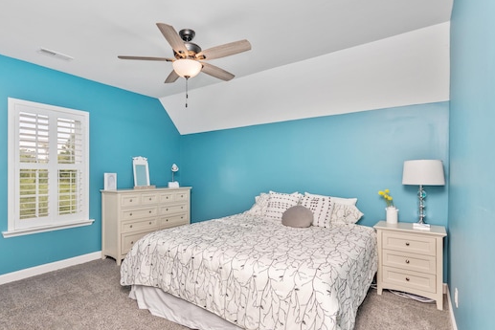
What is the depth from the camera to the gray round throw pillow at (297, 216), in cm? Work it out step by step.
Edges: (281, 216), (313, 216)
Actual span across the view ~ 37.0 cm
Apparent span = 313 - 281 = 32 px
Focal length ~ 270 px
Distance from the camera = focal length * actual span / apparent span = 270 * 37.0 / 32 = 312.2 cm
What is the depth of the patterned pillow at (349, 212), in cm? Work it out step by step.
Edges: (331, 215), (363, 215)
Actual span across the view ~ 38.7 cm
Apparent span = 363 - 331 = 32 px
Distance from the camera = focal length * actual span / apparent span = 270 * 38.7 / 32 = 326.5 cm
